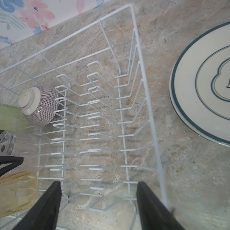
sideways alignment to the striped bowl at x=41, y=105: left: 5 inches
the striped bowl at x=41, y=105 offset from the gripper tips along pointing direction: 9 inches
